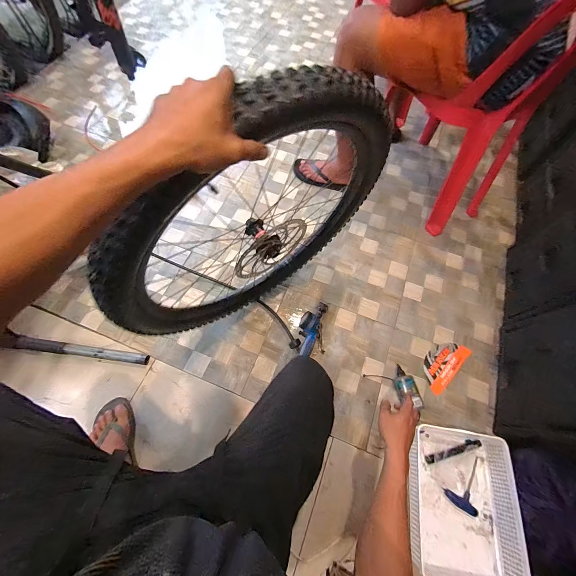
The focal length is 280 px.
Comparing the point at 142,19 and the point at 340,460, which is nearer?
the point at 340,460

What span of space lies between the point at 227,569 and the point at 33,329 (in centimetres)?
102.3

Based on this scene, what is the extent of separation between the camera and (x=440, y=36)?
2.343 ft

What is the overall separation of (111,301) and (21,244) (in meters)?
0.242

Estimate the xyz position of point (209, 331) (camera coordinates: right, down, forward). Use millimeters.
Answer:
(-265, 147, 931)

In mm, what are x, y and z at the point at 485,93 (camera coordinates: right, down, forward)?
(540, -532, 754)

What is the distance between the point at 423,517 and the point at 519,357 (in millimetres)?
545

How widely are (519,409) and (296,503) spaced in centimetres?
73.9

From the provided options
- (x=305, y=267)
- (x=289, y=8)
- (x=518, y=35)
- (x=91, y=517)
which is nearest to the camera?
(x=91, y=517)

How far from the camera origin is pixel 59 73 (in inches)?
61.30

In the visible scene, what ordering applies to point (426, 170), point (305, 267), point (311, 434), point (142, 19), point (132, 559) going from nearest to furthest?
point (132, 559)
point (311, 434)
point (305, 267)
point (426, 170)
point (142, 19)

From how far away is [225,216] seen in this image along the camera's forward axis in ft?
3.938

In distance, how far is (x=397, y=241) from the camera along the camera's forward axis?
3.704ft

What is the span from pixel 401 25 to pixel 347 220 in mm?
516

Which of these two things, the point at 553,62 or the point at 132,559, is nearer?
the point at 132,559

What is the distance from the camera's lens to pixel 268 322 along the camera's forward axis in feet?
3.118

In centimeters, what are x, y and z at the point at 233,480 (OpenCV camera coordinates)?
(-9.6, 34.0, 48.9)

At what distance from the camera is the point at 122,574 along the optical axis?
8.02 inches

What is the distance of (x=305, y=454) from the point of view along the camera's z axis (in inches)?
21.64

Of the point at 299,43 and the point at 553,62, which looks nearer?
the point at 553,62

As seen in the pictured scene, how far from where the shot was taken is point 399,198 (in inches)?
48.16

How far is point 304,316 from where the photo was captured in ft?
3.031

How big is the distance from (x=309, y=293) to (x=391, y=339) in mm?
323
